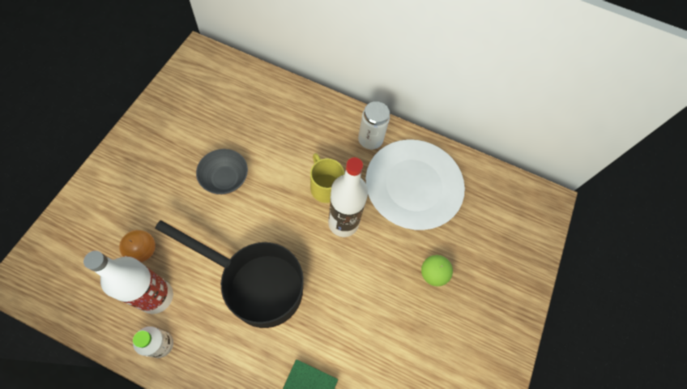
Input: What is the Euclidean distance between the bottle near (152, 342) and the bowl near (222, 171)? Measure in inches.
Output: Around 17 inches
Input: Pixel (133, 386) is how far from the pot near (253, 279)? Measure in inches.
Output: Around 39 inches
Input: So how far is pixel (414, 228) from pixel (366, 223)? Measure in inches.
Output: Around 5 inches
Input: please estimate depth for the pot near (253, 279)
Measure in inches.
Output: Around 39 inches
